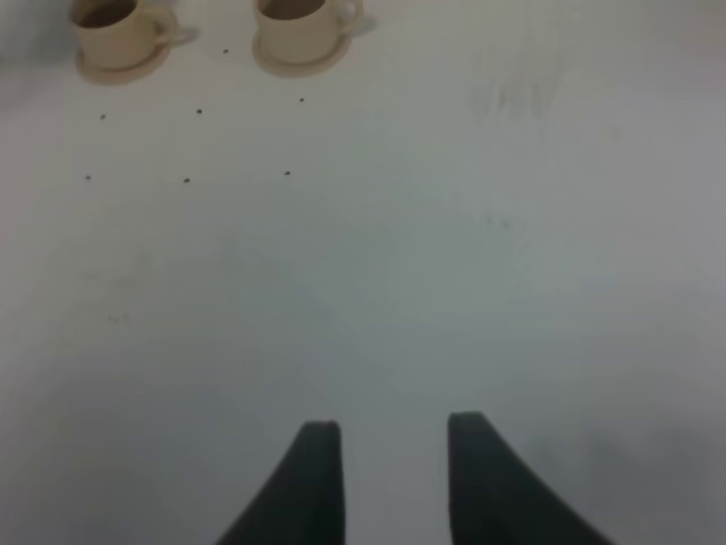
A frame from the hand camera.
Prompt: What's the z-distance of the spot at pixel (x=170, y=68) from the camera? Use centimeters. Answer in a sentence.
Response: The camera sees the spot at pixel (x=170, y=68) at a depth of 53.2 centimeters.

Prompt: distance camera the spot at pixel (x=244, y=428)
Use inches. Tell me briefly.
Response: The spot at pixel (x=244, y=428) sits 14.3 inches from the camera.

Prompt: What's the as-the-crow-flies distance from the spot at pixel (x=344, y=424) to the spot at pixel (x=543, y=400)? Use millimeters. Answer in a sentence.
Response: The vector from the spot at pixel (x=344, y=424) to the spot at pixel (x=543, y=400) has a length of 105 millimeters.

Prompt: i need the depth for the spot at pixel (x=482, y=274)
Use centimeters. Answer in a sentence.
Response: The spot at pixel (x=482, y=274) lies at roughly 40.2 centimeters from the camera.

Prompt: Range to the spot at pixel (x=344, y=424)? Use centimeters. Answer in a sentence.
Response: The range from the camera to the spot at pixel (x=344, y=424) is 36.1 centimeters.

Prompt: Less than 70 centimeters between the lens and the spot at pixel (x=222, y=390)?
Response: yes

